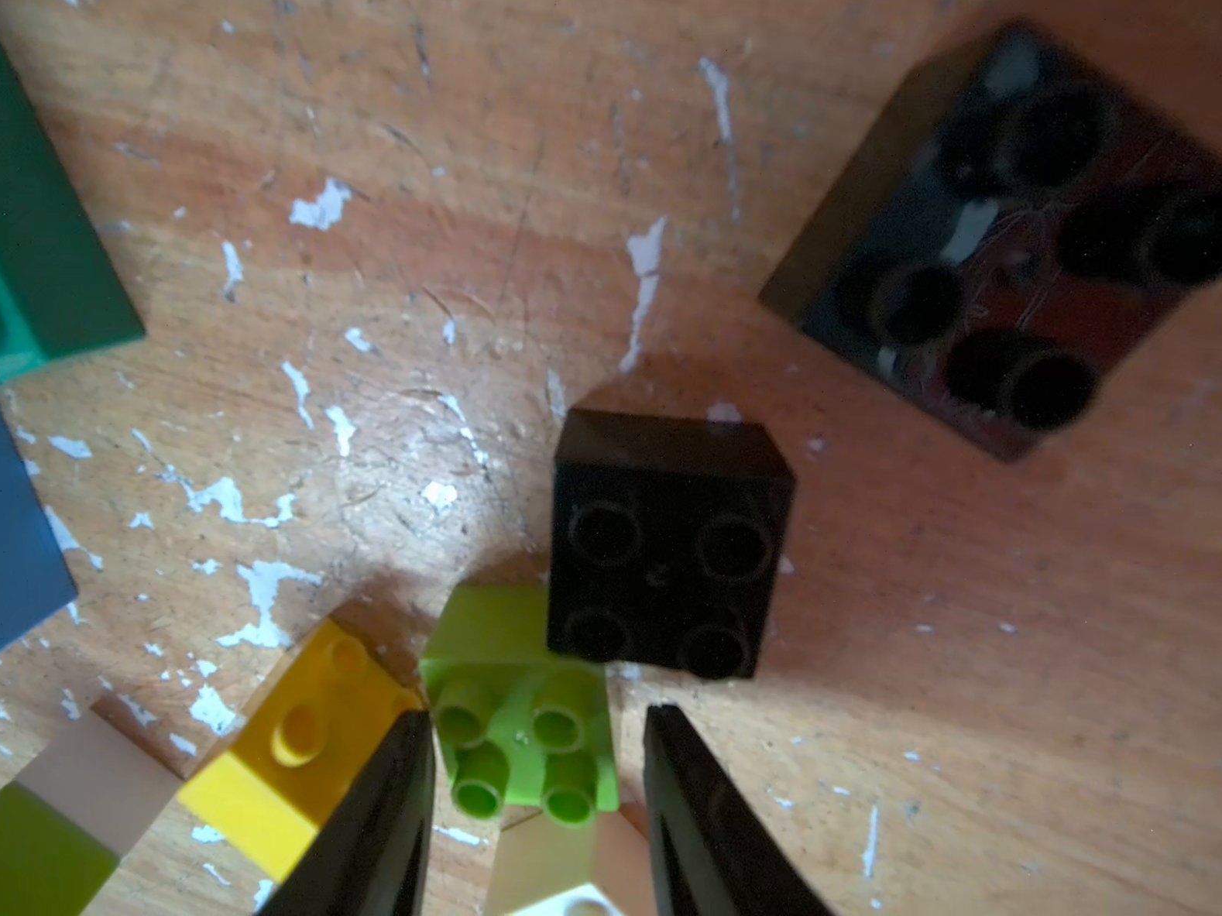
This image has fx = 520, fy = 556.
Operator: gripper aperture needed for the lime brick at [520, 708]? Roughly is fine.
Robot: 3 cm
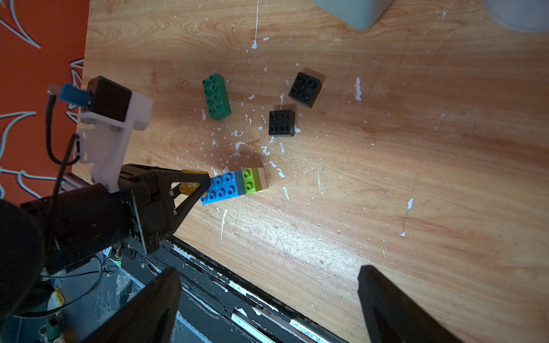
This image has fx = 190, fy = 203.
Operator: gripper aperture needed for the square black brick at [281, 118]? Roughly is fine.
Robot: 4 cm
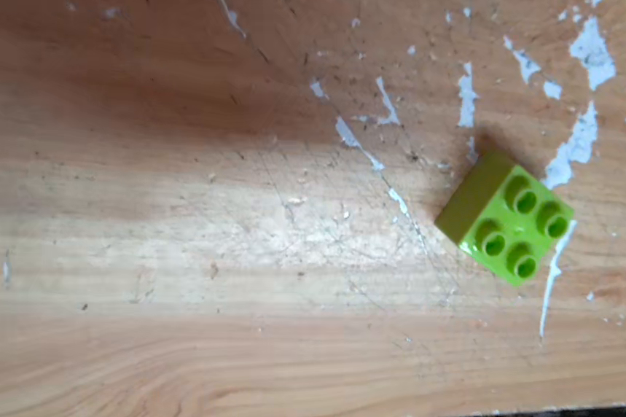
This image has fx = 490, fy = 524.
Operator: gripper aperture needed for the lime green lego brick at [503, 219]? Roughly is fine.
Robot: 4 cm
